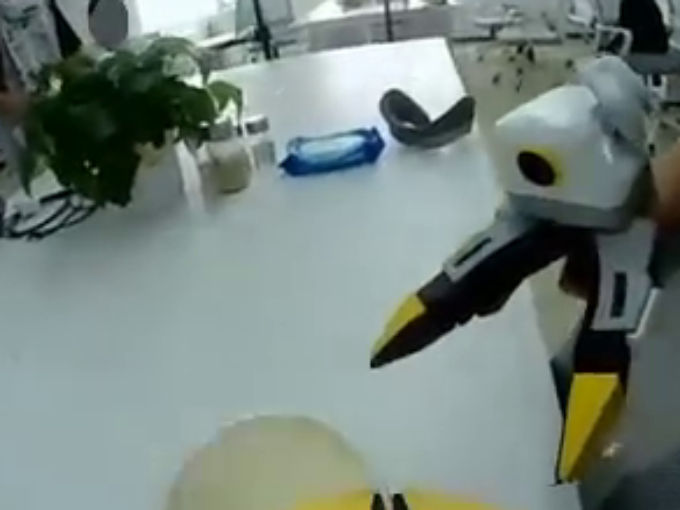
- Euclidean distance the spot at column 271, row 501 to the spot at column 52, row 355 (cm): 53.8
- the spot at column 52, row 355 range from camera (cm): 53.5
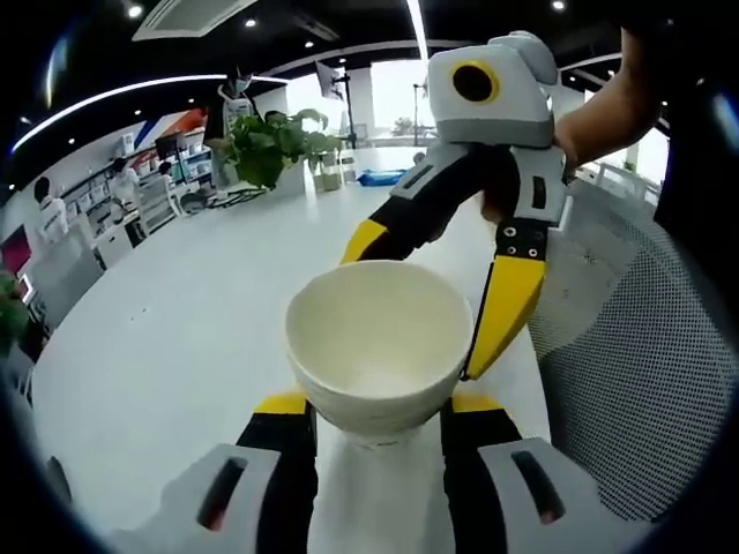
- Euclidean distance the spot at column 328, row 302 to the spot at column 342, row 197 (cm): 61.3
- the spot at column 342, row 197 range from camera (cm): 66.1
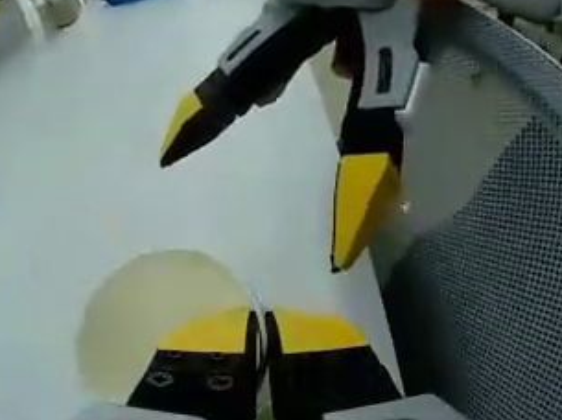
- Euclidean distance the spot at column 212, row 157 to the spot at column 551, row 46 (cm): 191.7
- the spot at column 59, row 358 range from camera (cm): 27.0
